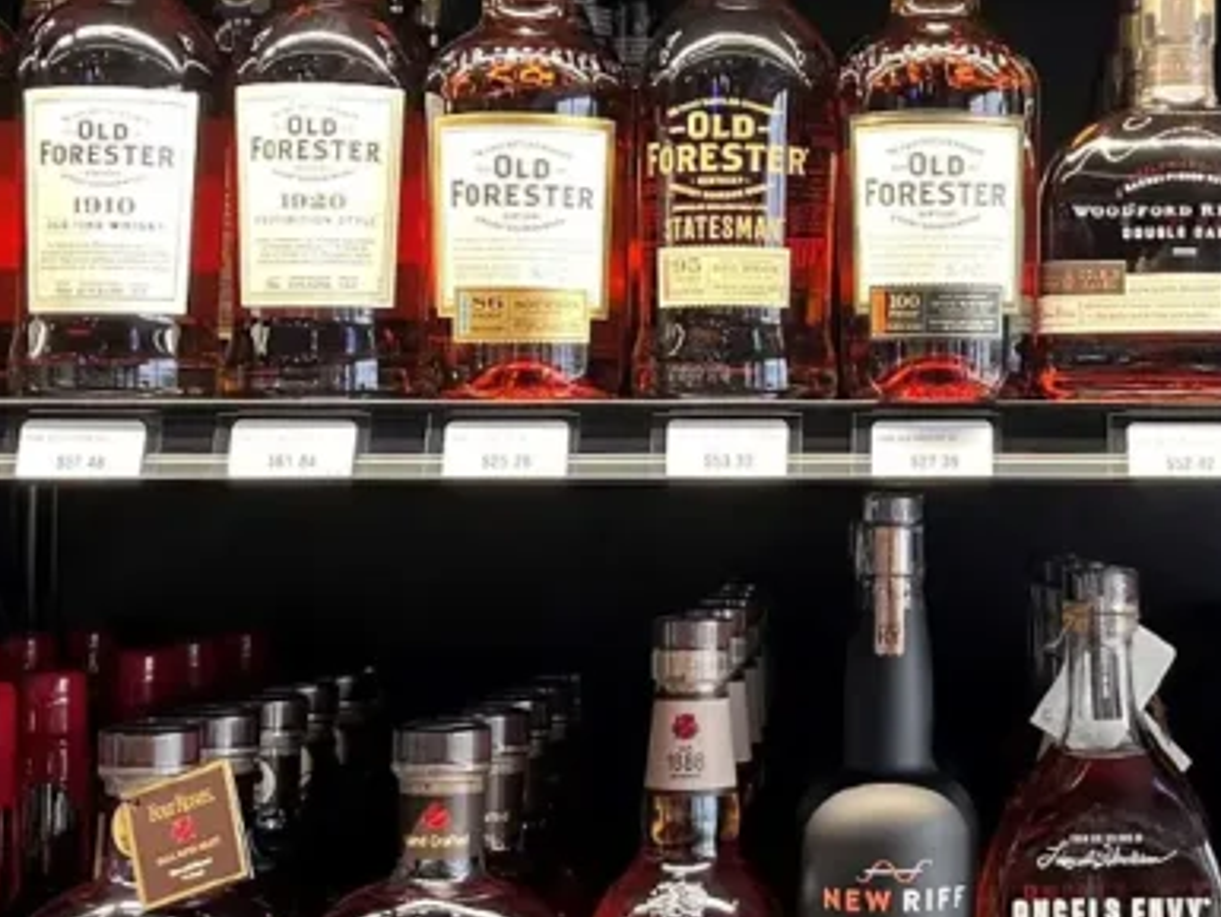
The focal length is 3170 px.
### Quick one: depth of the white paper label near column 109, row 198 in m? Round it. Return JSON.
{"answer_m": 1.4}

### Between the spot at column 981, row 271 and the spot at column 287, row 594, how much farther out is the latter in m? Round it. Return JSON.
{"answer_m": 0.4}

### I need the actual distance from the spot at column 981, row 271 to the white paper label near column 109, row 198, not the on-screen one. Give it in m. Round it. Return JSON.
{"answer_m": 0.4}

